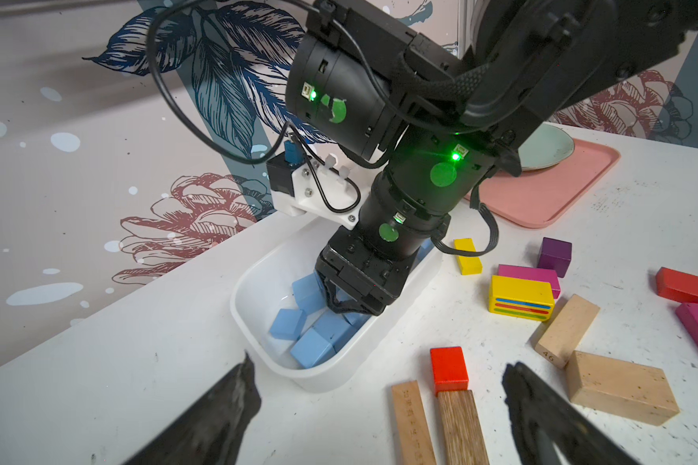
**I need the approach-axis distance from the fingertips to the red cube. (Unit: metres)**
0.092

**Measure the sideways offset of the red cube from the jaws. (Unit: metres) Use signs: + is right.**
0.063

